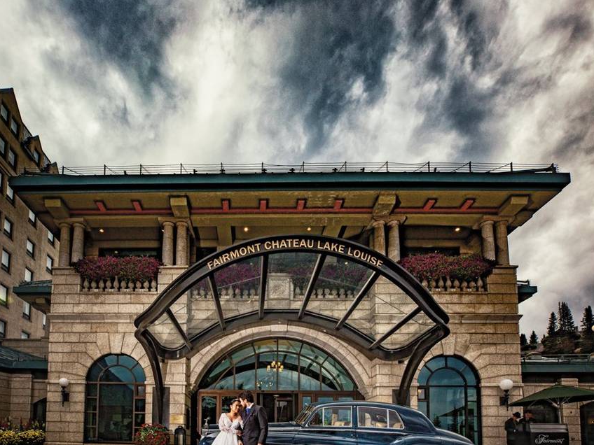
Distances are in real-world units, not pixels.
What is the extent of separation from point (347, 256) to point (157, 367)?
254 inches

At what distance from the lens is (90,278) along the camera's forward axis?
21495 mm

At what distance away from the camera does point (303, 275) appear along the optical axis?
45.6 feet

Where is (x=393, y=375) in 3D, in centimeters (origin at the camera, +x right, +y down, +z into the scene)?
(317, 504, 2011)

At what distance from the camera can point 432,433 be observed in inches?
454

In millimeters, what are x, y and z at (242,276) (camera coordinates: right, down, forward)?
(-1263, 1247, 14156)

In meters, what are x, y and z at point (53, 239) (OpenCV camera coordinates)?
(-20.89, 1.47, 52.00)

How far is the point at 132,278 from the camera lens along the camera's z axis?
70.8 ft

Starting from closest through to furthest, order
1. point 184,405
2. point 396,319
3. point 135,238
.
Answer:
point 396,319, point 184,405, point 135,238

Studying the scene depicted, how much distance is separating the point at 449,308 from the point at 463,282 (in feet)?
3.73

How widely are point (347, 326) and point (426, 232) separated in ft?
32.5

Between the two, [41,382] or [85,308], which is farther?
[41,382]

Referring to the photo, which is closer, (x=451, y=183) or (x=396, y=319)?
(x=396, y=319)

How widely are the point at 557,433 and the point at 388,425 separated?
7.58 m

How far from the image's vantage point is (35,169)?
47596mm

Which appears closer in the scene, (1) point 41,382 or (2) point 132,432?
(2) point 132,432

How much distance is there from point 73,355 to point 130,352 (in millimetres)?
1968

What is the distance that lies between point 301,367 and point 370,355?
611 cm

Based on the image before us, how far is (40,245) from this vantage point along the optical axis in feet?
158

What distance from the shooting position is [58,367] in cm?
2073

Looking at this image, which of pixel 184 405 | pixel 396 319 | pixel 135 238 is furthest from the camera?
pixel 135 238

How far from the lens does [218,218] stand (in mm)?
23148

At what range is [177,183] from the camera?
2149 centimetres
